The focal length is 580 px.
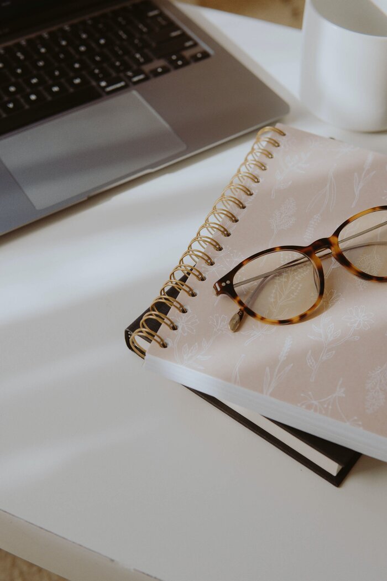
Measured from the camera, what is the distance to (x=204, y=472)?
0.43 metres

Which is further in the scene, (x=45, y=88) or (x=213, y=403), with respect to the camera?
(x=45, y=88)

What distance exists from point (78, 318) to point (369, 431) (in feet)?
0.87

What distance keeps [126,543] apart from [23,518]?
76mm

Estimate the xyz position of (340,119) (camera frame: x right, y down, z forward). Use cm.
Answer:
(16, -19, 63)

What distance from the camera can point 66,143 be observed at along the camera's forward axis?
0.60m

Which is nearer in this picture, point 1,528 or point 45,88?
point 1,528

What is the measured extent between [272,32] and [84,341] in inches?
20.1

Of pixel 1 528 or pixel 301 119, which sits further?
pixel 301 119

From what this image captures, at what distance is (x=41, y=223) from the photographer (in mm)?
575

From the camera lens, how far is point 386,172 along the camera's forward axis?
0.51 metres

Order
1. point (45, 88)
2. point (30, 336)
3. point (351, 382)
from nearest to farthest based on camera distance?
1. point (351, 382)
2. point (30, 336)
3. point (45, 88)

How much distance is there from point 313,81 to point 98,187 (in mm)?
261

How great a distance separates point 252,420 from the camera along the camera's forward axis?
44 centimetres

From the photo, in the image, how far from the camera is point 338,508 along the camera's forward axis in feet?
1.35

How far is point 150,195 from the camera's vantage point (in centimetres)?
60

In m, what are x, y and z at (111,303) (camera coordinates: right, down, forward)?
(-0.07, 0.01, 0.52)

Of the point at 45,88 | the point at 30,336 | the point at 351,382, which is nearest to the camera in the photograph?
the point at 351,382

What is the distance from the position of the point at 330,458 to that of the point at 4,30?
602mm

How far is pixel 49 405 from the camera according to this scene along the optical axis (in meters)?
0.46

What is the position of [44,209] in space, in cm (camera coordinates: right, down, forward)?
(-14, -8, 56)

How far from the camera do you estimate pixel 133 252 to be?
22.0 inches

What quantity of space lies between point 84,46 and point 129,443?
0.47 metres
